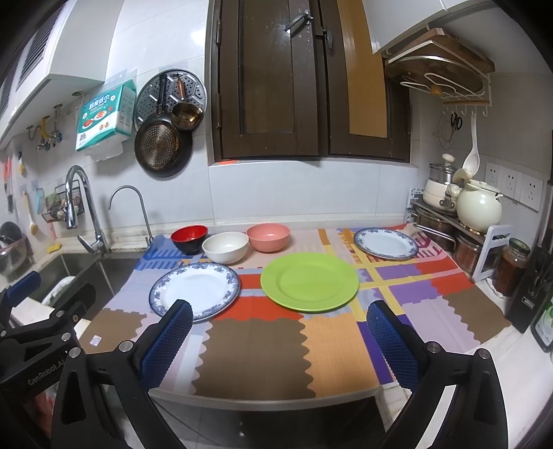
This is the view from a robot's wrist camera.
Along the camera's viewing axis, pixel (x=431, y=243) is 58.2cm out.
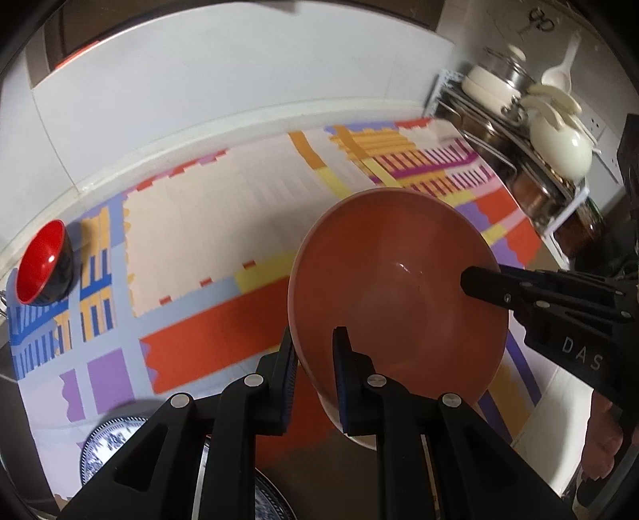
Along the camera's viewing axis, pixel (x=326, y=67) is 29.7cm out.
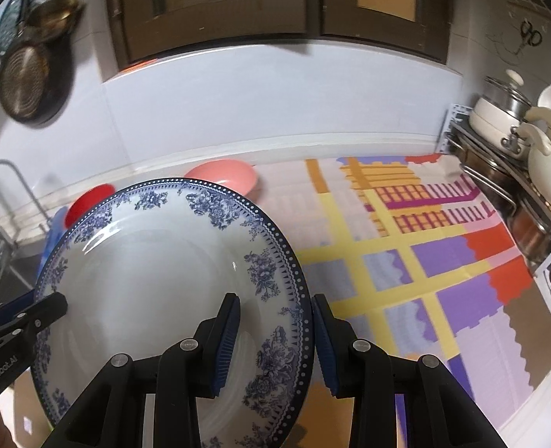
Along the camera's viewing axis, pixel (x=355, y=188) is 42.2cm out.
